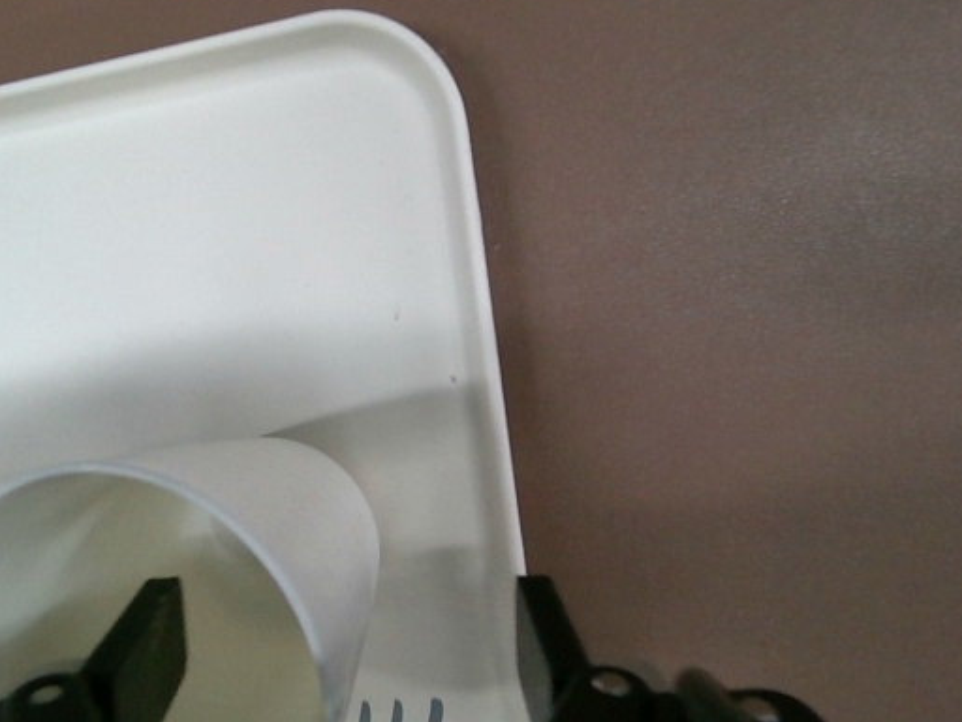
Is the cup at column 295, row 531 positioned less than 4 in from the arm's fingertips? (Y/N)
Y
